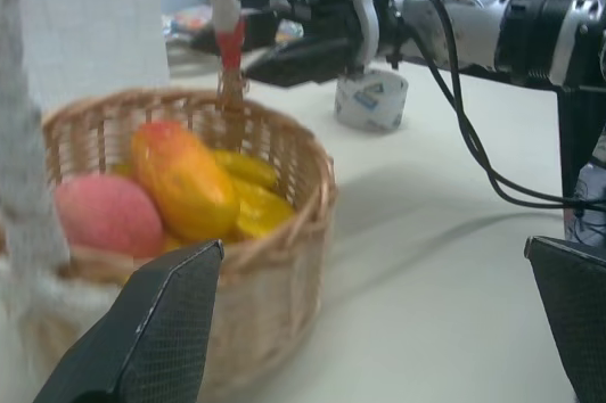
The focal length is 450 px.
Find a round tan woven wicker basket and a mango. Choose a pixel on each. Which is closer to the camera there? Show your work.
Round tan woven wicker basket: pixel (268, 298), depth ≈ 20.6 cm
Mango: pixel (191, 190), depth ≈ 27.2 cm
Depths: 20.6 < 27.2
Closer: round tan woven wicker basket
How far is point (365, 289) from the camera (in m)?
0.322
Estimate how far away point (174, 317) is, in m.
0.074
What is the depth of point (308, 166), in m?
0.308
